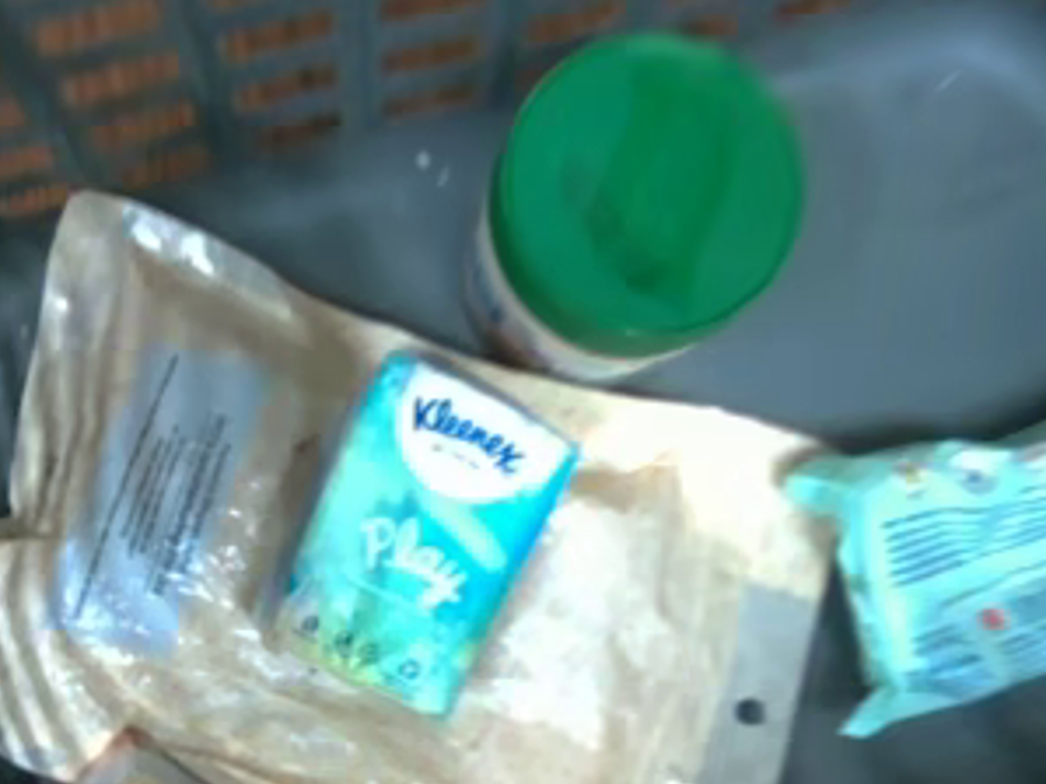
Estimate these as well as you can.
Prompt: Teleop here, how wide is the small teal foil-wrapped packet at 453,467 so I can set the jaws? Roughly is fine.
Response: 5 cm.

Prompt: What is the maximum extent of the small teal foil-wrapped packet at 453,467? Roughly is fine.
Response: 7 cm.

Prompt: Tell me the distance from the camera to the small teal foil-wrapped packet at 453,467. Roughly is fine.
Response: 26 cm.

